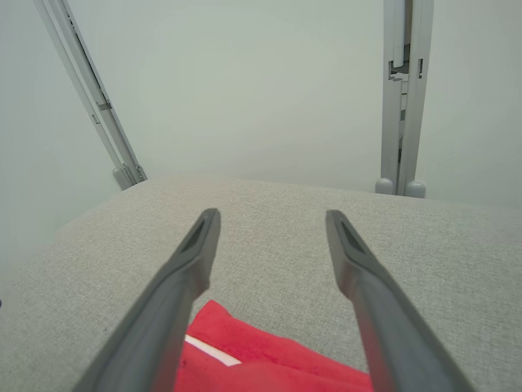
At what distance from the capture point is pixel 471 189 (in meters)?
0.571

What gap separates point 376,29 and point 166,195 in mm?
512

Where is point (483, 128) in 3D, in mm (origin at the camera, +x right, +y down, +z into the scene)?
(432, -131, 504)

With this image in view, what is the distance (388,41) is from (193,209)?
48.6 centimetres

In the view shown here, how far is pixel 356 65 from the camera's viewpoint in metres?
0.559

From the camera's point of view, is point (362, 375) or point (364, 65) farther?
point (364, 65)

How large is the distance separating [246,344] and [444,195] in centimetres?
59.9

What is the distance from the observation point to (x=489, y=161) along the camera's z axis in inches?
20.75

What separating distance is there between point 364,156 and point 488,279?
1.511ft

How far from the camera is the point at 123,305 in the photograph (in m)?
0.287

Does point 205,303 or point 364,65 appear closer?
point 205,303

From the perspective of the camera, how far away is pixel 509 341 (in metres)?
0.184

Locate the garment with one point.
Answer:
[251, 360]

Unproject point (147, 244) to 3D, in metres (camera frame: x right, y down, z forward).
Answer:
(-0.156, 0.067, 0.373)

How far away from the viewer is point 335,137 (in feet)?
2.178

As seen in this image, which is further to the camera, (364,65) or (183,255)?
(364,65)

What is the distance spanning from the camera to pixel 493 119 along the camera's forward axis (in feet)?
1.606

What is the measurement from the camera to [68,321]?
287mm
